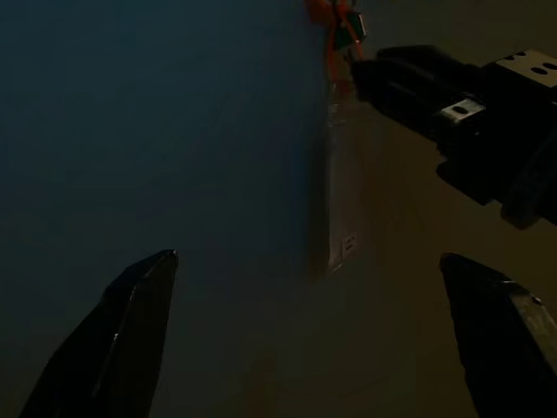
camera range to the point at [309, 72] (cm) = 24.7
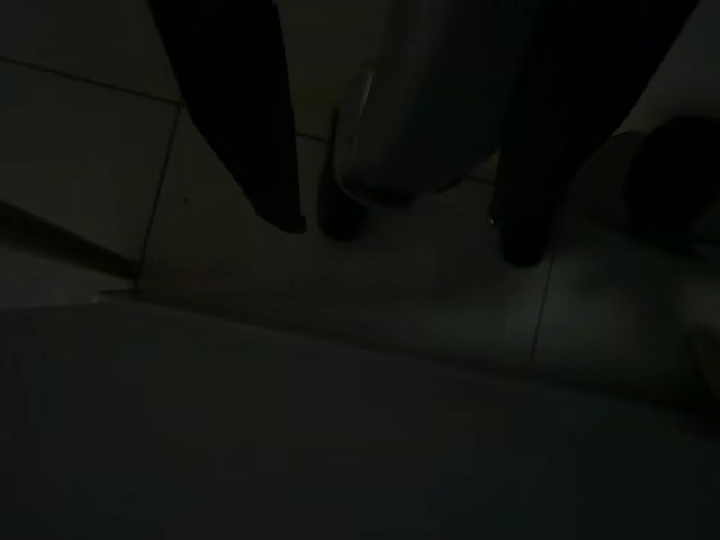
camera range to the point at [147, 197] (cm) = 58.3
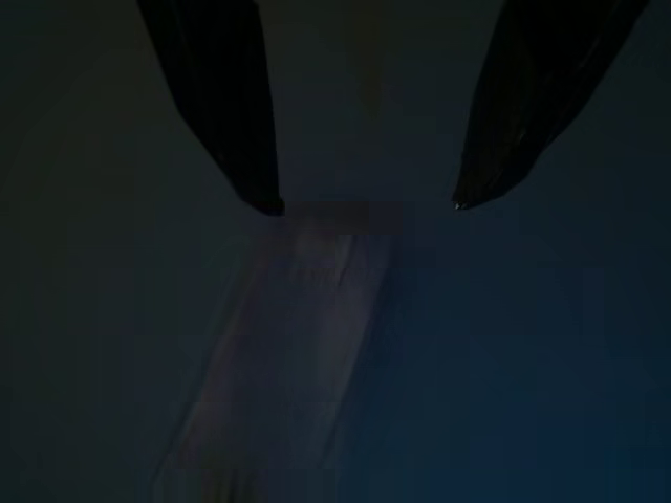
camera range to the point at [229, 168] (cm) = 8.0
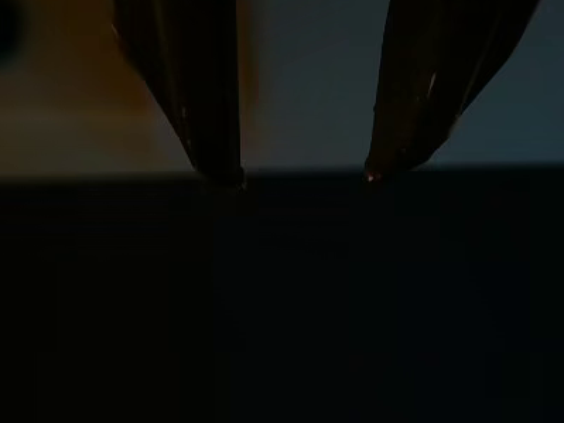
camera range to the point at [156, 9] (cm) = 7.1
